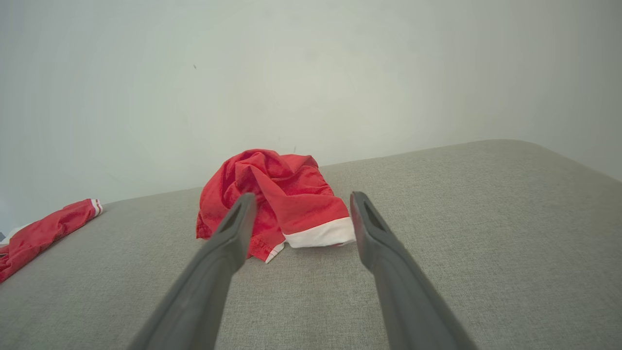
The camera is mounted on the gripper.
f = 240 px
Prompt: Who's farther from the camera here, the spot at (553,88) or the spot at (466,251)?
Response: The spot at (553,88)

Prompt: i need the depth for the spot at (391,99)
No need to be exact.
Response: Approximately 56 centimeters

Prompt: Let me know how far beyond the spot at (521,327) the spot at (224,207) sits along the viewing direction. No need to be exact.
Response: Approximately 8 centimeters

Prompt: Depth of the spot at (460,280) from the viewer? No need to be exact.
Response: Approximately 20 centimeters

